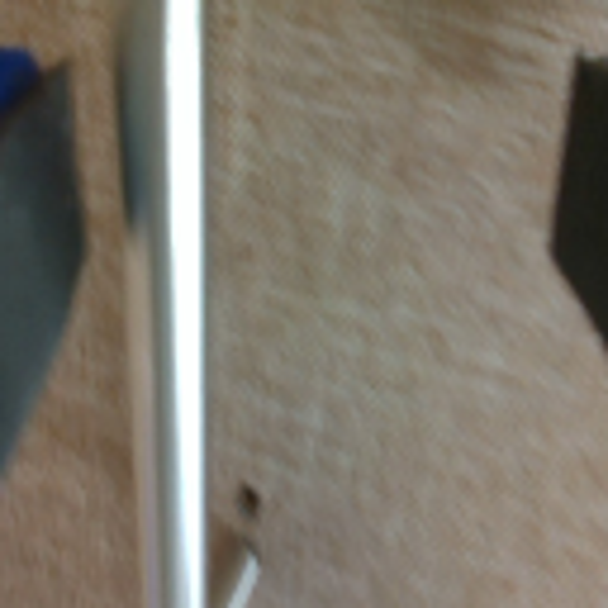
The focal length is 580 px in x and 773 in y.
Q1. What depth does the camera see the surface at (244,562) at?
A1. Depth: 13.5 centimetres.

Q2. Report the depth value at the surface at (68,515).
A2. 14.5 centimetres.

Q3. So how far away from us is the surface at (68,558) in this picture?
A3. Somewhere near 15.1 centimetres.

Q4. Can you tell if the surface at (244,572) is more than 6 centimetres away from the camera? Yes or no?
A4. Yes

